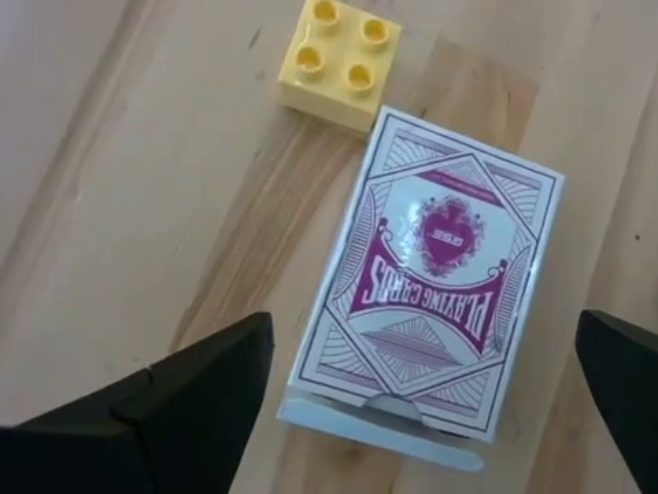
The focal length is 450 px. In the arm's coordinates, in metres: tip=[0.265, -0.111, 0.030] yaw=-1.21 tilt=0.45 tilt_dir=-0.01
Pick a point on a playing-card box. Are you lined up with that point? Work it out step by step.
Playing-card box: pixel (429, 286)
Spot straight below the gripper: (409, 320)
Offset right in the picture: about 0.007 m
Offset up in the picture: about 0.010 m
Picture right, in the arm's axes = (cos(yaw), sin(yaw)) = (cos(-1.21), sin(-1.21)) = (0.353, -0.936)
Picture up, in the arm's axes = (-sin(yaw), cos(yaw)) = (0.936, 0.353)
Move = offset right * picture right + offset up * picture up = 0.007 * (0.353, -0.936) + 0.010 * (0.936, 0.353) = (0.012, -0.003) m
Goal = tip + move = (0.265, -0.111) + (0.012, -0.003) = (0.277, -0.114) m
Distance to move = sqrt(0.012^2 + (-0.003)^2) = 0.012 m
Lined up (within 0.02 m)? 0.012 < 0.02, so yes
